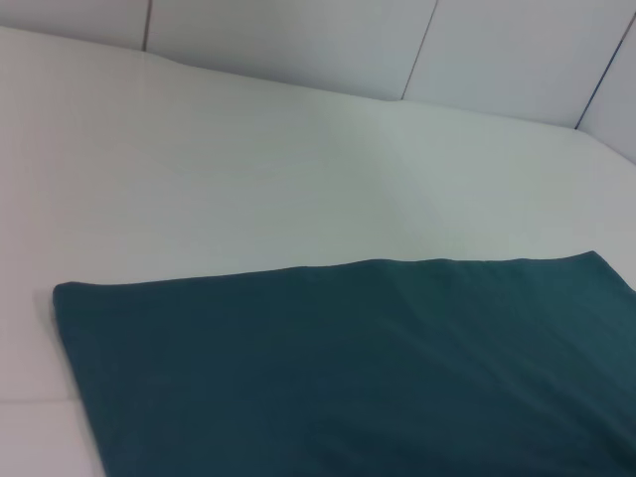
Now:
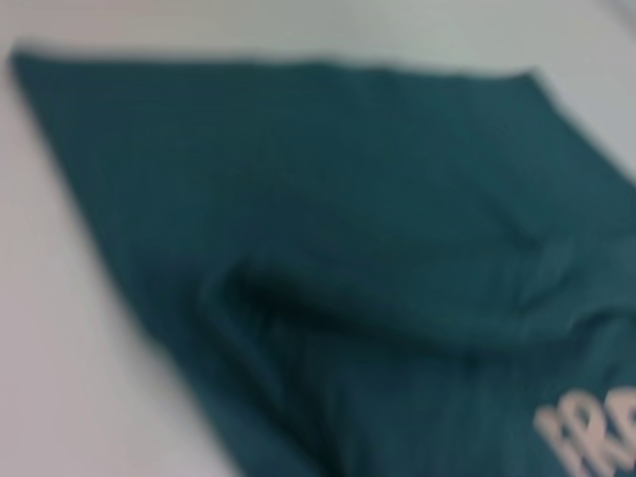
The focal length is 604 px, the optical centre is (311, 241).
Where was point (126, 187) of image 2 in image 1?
[167, 434]
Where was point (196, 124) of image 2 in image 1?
[243, 349]
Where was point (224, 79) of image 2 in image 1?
[270, 295]
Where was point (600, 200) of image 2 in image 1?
out of view
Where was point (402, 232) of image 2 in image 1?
[489, 457]
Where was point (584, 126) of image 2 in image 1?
out of view
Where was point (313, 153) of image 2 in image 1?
[372, 368]
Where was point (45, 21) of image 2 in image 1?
[90, 256]
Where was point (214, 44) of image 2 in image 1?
[259, 259]
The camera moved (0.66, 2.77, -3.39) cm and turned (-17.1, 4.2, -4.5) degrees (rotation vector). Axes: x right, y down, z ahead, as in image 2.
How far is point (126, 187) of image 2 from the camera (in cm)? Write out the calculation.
Same point in image 1: (167, 434)
Lens distortion: small
Without the rotation = (167, 434) rotated by (17.1, -4.2, 4.5) degrees = (119, 236)
Disparity in y = 236 − 187 = 49 px
Pixels from centre = 236 − 241 = -5 px
Depth = (focal length × move down − pixels from centre × move ahead) ÷ disparity = (604 × 2.77 − (-5) × (-3.39)) ÷ 49 = (1673.08 − 16.95) ÷ 49 = 1656.13 ÷ 49 = 33.8 cm
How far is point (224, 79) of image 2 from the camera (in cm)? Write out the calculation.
Same point in image 1: (270, 295)
Lens distortion: small
Without the rotation = (270, 295) rotated by (17.1, -4.2, 4.5) degrees = (227, 107)
Disparity in y = 107 − 79 = 28 px
Pixels from centre = 107 − 241 = -134 px
Depth = (focal length × move down − pixels from centre × move ahead) ÷ disparity = (604 × 2.77 − (-134) × (-3.39)) ÷ 28 = (1673.08 − 454.26) ÷ 28 = 1218.82 ÷ 28 = 43.5 cm
